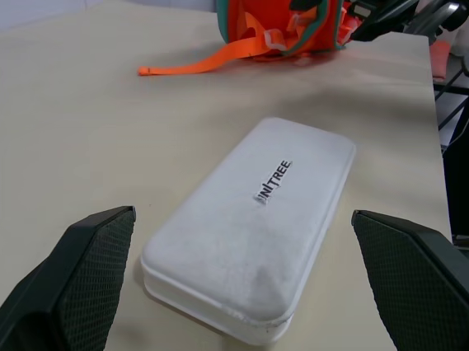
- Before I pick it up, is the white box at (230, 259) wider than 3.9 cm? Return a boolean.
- True
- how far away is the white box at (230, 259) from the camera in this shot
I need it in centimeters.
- Approximately 14.7 cm
